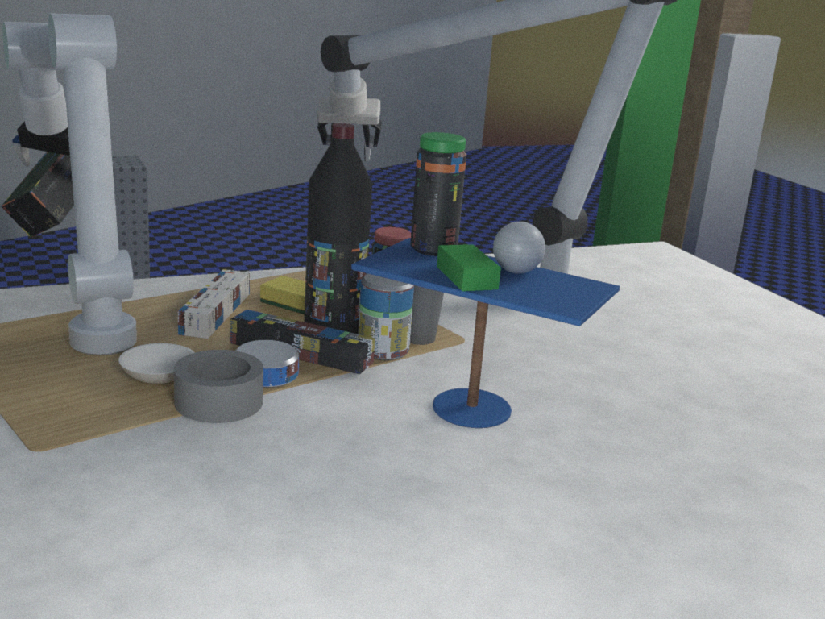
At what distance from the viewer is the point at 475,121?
20.994 ft

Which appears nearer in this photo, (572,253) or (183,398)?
(183,398)

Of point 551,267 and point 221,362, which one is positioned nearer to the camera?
point 221,362

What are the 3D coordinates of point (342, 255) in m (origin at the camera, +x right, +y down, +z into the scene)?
(-0.096, -0.074, 1.331)

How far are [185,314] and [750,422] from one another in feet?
2.572

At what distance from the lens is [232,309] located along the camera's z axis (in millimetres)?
1476

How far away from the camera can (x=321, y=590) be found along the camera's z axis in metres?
0.876

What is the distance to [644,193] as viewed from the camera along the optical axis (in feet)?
10.822

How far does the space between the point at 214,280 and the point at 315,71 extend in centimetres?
383.8

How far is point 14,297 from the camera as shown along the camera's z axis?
4.862 ft

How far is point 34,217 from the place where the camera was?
1511 mm

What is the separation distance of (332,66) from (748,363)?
87.0 cm

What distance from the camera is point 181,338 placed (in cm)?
137.5

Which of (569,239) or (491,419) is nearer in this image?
(491,419)

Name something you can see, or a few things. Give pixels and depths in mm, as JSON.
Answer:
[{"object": "sponge", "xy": [284, 293], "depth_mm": 1499}]

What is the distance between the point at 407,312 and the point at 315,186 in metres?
0.213

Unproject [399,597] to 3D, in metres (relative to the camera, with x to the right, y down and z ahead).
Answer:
(-0.012, 0.261, 0.875)

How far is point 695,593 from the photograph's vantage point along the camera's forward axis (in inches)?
35.92
